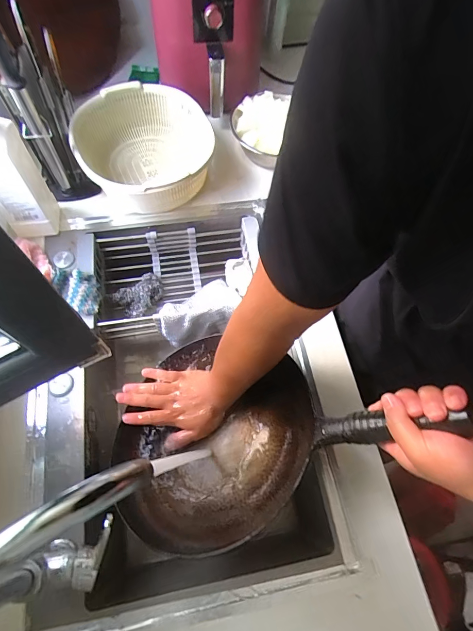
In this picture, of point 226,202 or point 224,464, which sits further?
point 226,202

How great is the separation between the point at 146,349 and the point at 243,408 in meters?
0.414

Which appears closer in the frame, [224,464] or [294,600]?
[294,600]

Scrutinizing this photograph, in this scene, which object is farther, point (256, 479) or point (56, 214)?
point (56, 214)

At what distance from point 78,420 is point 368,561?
47.8 cm

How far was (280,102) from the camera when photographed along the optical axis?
2.620 feet

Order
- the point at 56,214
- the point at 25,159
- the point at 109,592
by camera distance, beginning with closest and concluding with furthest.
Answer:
the point at 109,592, the point at 25,159, the point at 56,214

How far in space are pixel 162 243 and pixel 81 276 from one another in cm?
18.6

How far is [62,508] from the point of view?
22.8 cm

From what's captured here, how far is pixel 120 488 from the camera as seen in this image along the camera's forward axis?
0.259 meters

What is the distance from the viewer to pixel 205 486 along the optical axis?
0.553 m

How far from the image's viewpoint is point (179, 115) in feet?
2.494

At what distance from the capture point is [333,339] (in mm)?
630

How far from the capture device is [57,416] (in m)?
0.555

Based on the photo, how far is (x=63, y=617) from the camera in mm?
445

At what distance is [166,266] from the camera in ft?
2.511

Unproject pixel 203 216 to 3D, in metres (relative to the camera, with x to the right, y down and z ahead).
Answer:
(-0.070, -0.209, 0.731)

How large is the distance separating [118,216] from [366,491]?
0.667 meters

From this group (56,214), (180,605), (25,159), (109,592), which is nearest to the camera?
(180,605)

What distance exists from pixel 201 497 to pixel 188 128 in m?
0.761

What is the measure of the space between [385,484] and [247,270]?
449mm

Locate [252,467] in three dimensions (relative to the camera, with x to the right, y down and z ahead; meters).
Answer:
(0.024, 0.235, 0.536)

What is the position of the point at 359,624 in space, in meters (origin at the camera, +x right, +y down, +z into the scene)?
(0.160, 0.401, 0.450)
